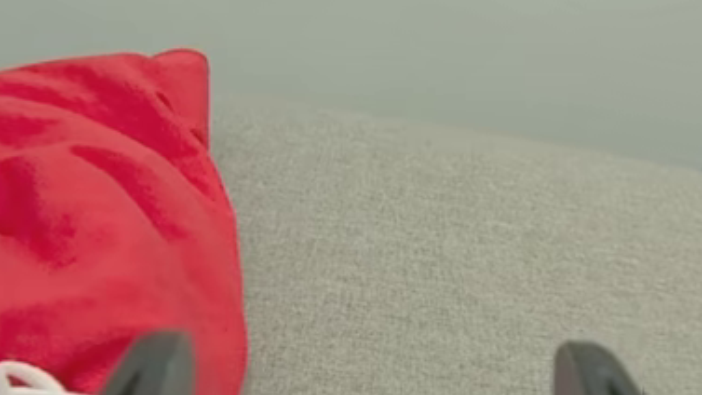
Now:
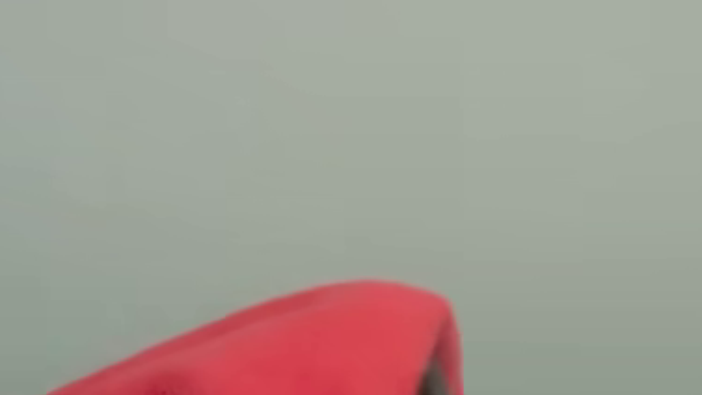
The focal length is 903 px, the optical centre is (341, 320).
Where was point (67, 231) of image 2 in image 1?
out of view
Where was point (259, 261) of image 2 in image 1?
[300, 11]
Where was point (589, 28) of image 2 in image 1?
out of view
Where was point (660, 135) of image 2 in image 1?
out of view
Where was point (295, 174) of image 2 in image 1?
out of view
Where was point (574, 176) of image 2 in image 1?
out of view
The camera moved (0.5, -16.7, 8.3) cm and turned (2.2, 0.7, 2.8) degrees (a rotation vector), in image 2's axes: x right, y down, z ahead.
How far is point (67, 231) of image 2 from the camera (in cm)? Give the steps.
In image 1: out of view, so can't triangulate
Estimated depth: about 60.3 cm
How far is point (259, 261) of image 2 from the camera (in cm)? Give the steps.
In image 1: (300, 11)
Lens distortion: small
With the camera's turn undone = (300, 11) rotated by (-2.2, -0.7, -2.8) degrees = (275, 52)
Disparity in y = 52 - 261 = -209 px
Pixels from centre = 52 - 320 = -268 px
Depth = (focal length * move down - pixels from centre * move ahead) / disparity = (903 * (-16.7) - (-268) * 8.3) / (-209) = (-15080.1 - (-2224.4)) / (-209) = -12855.7 / (-209) = 61.5 cm
